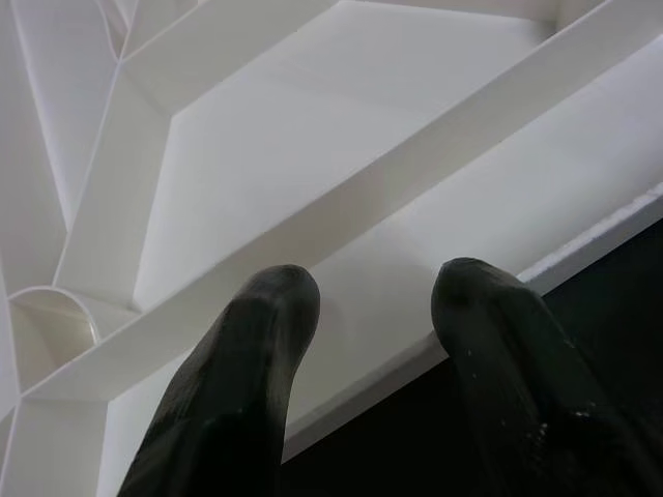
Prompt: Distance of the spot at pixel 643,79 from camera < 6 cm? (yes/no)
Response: no

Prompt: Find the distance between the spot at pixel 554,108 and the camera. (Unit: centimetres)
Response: The spot at pixel 554,108 sits about 13.4 cm away.

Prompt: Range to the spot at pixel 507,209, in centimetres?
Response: Roughly 12.8 cm from the viewpoint.

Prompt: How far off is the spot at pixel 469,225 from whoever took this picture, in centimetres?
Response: About 13.0 cm from the camera.

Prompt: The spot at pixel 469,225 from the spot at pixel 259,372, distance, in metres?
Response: Around 0.089 m, point to point.

